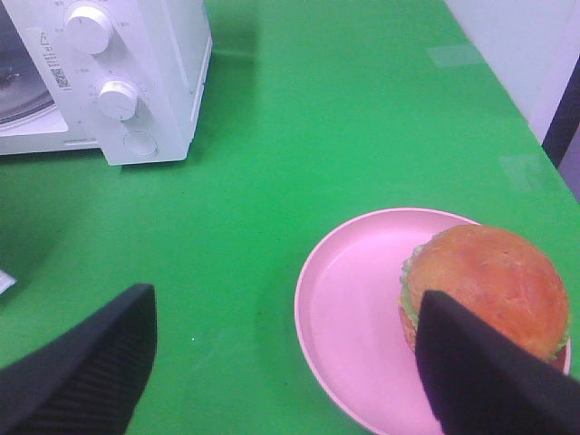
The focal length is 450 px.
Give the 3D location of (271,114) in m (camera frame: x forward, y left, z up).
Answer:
(0.597, 0.025, 0.114)

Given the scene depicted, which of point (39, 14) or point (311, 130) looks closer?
point (39, 14)

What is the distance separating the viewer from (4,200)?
52.6 centimetres

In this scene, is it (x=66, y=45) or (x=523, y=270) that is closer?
(x=523, y=270)

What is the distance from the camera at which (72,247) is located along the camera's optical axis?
470 mm

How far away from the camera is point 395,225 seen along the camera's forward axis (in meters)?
0.441

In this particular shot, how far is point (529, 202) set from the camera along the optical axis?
0.467 meters

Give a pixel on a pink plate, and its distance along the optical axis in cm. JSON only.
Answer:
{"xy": [362, 309], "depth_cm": 39.4}

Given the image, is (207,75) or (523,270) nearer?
(523,270)

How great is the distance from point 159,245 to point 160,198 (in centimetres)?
6.7

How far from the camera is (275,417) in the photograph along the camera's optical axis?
34.3cm

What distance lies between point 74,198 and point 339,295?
0.324m

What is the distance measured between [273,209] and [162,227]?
0.118 metres

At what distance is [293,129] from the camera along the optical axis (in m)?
0.573

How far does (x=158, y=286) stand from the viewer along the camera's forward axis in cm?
43.0

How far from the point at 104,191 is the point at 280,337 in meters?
0.277

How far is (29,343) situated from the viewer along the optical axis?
0.400 m

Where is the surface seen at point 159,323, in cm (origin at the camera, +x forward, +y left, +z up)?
(40.4, 11.7, -10.9)
